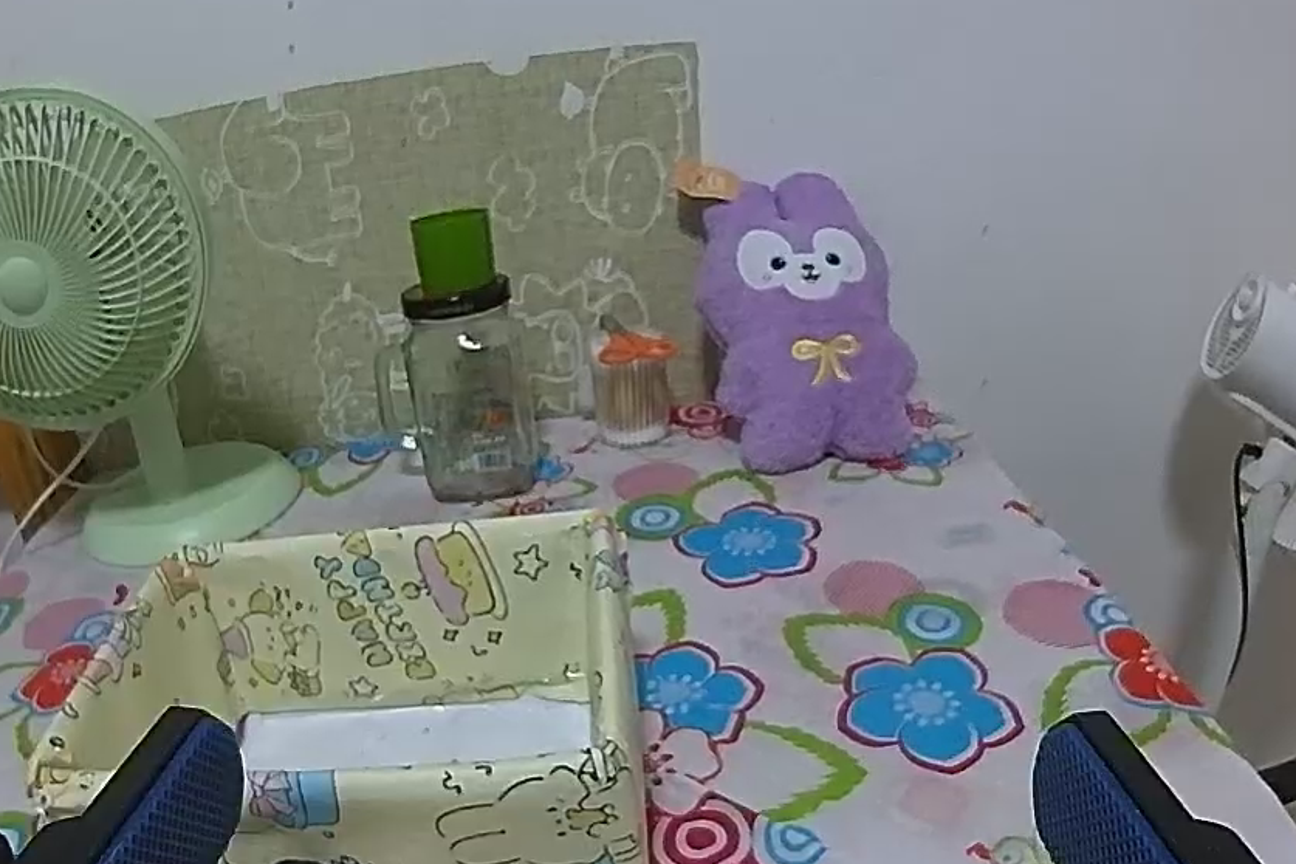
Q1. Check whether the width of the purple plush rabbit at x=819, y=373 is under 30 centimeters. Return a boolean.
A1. True

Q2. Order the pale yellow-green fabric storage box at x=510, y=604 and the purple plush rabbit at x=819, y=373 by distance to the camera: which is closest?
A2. The pale yellow-green fabric storage box.

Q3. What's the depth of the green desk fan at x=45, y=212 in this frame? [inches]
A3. 18.0 inches.

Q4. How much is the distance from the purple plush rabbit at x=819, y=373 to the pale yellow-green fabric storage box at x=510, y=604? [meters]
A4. 0.304 meters.

